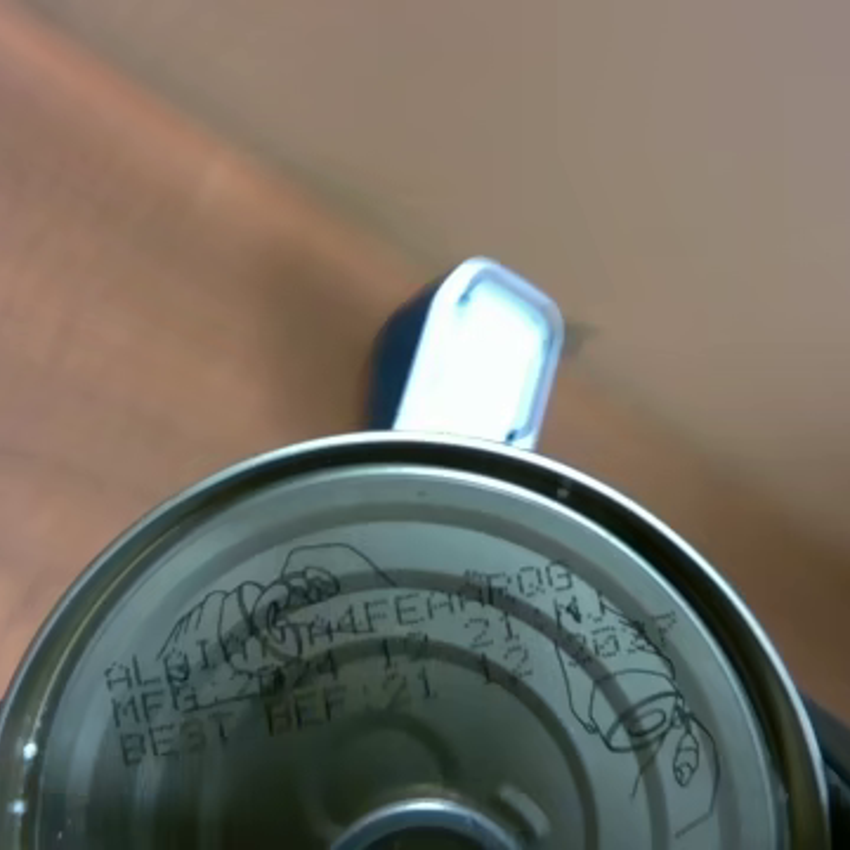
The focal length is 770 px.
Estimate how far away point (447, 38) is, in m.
0.41
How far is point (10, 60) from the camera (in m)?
0.40
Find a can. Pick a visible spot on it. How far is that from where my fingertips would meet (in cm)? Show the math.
Where the fingertips would meet: pixel (399, 698), depth: about 9.5 cm
Can: pixel (397, 650), depth: about 7.1 cm
Ahead = object depth - fingertip depth = 7.1 - 9.5 = -2.4 cm
Right of the fingertips: about 0.0 cm
Down from the fingertips: about -1.3 cm
Distance = sqrt(ahead^2 + right^2 + down^2) = sqrt((-2.4)^2 + 0.0^2 + (-1.3)^2) = 2.7 cm
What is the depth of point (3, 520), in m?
0.32
